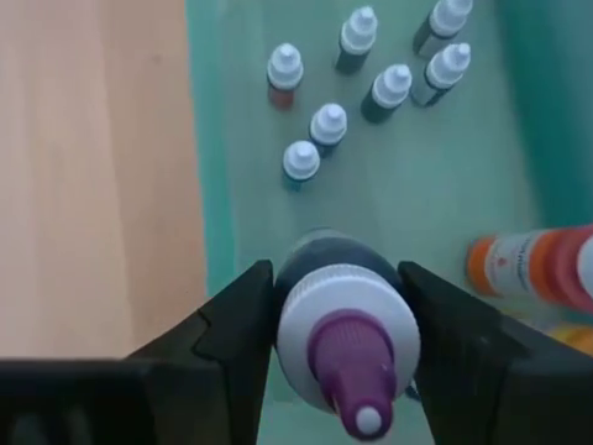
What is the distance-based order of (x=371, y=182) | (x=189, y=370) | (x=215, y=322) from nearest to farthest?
(x=189, y=370) → (x=215, y=322) → (x=371, y=182)

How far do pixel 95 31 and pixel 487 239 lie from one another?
24.7 cm

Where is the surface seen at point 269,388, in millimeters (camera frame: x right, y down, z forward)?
(-14, 86, 207)

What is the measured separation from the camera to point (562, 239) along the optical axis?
0.158 metres

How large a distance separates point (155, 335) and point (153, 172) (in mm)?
87

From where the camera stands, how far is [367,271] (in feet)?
0.260

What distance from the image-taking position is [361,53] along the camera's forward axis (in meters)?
0.209

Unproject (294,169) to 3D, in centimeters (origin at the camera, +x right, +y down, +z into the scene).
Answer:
(-0.1, -2.5, 19.3)

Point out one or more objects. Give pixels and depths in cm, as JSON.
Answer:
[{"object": "purple-tipped food coloring bottle", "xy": [339, 334], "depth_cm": 6.7}]

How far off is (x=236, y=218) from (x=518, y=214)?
6.27 inches

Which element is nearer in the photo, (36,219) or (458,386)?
(458,386)

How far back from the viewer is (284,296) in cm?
8.6

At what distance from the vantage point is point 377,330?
0.069 meters

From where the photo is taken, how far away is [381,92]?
0.646ft

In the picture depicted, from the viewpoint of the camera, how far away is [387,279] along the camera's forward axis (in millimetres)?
86

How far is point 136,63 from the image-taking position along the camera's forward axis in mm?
224

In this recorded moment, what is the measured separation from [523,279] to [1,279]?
25.5 centimetres

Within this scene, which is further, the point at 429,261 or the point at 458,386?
the point at 429,261
